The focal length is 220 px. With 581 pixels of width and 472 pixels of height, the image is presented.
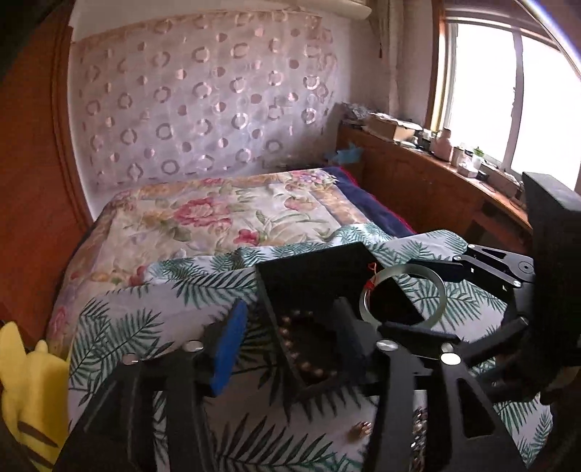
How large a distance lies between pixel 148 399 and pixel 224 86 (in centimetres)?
195.9

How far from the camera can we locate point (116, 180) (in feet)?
4.783

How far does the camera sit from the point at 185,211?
0.934m

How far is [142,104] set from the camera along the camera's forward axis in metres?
1.208

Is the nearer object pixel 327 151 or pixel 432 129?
pixel 432 129

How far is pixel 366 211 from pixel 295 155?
4.004 feet

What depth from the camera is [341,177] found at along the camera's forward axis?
131.0cm

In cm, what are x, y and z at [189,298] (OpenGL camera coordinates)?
(-11.9, -6.2, -24.1)

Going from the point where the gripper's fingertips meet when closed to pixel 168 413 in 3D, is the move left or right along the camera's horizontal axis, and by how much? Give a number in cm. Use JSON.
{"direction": "left", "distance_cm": 3.4}

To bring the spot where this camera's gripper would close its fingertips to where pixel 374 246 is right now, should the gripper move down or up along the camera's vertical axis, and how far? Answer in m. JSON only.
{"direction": "up", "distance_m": 0.035}

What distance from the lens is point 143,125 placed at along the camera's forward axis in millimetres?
1318

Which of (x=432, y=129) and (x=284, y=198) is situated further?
(x=432, y=129)

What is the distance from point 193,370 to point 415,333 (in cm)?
11.6

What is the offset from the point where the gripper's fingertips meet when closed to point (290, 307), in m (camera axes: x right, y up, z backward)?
(0.001, -0.029, -0.100)

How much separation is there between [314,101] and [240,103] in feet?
2.201

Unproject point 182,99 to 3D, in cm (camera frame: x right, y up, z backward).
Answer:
(-85.4, 116.9, -132.7)

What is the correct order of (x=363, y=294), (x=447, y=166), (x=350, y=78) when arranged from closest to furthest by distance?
1. (x=363, y=294)
2. (x=447, y=166)
3. (x=350, y=78)

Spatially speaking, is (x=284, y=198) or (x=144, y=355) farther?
(x=284, y=198)

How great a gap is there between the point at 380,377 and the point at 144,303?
0.267 meters

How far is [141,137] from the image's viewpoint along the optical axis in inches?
53.69

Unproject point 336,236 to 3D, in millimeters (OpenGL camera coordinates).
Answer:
(163, 36, -776)

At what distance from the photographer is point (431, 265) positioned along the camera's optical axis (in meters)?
0.160

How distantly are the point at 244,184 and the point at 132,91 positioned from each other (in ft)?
4.359

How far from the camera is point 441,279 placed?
158 mm

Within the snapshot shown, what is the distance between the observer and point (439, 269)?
15.6 cm

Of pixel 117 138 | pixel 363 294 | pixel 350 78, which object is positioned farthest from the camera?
pixel 350 78

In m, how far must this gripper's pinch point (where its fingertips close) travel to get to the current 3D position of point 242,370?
0.106
